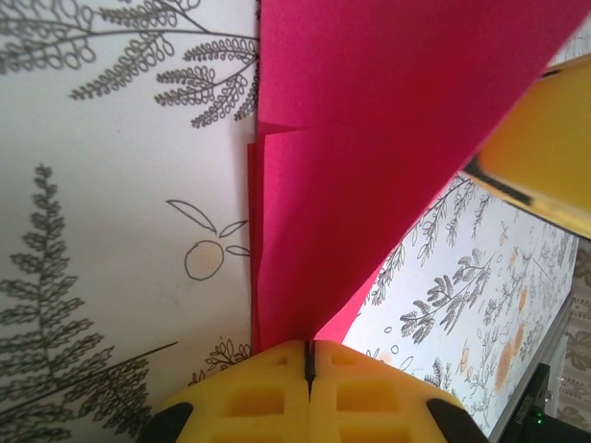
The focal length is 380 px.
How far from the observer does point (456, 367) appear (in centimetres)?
19.8

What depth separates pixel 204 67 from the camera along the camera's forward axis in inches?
2.60

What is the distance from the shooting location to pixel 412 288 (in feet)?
0.464

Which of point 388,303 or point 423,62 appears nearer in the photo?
point 423,62

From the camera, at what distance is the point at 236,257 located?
0.255 ft

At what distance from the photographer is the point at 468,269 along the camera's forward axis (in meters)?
0.186

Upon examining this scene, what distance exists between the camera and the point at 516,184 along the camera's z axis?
0.220 ft

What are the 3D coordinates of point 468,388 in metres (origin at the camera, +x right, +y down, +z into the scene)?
(0.103, 0.100, 0.220)

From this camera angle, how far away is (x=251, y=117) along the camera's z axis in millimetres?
75

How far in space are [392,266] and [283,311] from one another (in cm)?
5.4

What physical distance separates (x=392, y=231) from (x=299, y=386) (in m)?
0.038

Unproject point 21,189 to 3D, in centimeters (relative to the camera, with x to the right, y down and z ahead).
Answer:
(-3.6, -0.4, 5.0)

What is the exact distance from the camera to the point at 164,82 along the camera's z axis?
61 millimetres

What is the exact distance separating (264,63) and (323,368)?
0.062 metres

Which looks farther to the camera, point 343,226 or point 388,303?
point 388,303

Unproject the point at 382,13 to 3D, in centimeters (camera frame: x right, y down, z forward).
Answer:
(1.8, -4.2, 7.5)

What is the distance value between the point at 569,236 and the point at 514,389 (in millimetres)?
216

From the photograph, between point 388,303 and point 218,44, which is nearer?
point 218,44

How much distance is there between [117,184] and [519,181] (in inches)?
2.69

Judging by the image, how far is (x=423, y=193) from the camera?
8.0cm

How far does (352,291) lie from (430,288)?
0.262 ft
